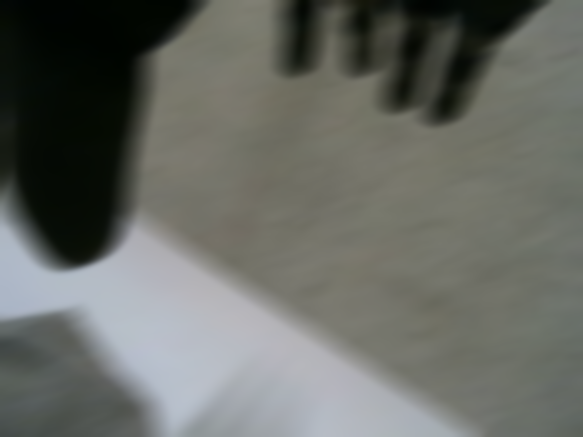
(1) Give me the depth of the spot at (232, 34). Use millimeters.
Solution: 687
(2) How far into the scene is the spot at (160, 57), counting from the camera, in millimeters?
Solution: 733
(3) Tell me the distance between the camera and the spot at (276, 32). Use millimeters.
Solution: 662
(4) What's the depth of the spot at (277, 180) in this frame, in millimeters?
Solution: 680
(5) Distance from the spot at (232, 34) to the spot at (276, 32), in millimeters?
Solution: 91
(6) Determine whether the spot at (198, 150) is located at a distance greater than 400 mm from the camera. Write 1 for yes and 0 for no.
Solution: 1
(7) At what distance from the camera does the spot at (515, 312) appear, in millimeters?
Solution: 584
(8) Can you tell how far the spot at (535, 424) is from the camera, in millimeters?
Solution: 587
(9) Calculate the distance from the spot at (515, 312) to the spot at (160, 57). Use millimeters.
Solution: 815
